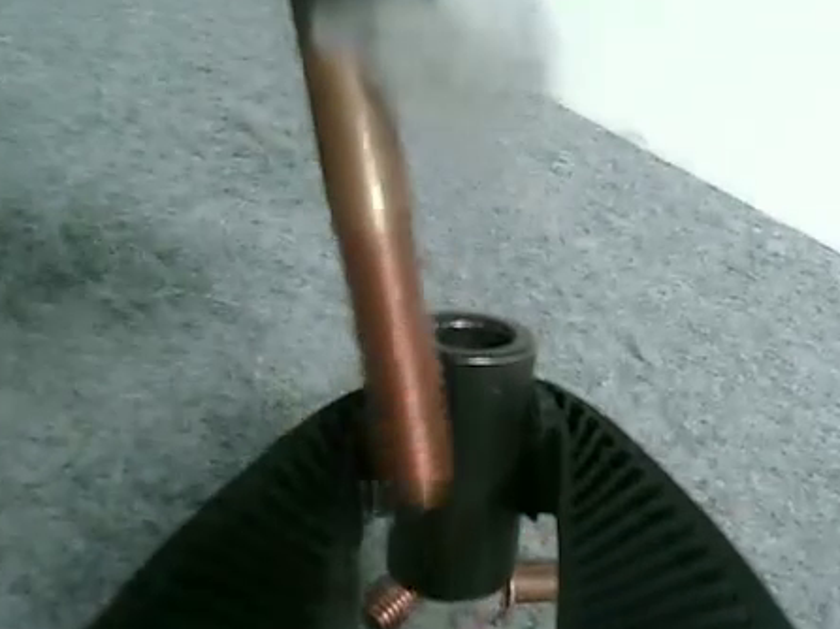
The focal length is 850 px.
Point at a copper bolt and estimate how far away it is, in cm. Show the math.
Position in the image: (360, 149)
Edges: (341, 44), (426, 507)
Size in the image = √((426 - 341)² + (507 - 44)²) = 471 px
True size ≈ 6.1 cm
Depth = focal length × true size / size in the image = 850 × 6.1 / 471 = 11.0 cm
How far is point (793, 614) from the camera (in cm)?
24.6
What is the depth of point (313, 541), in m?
0.092
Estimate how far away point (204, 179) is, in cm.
33.2
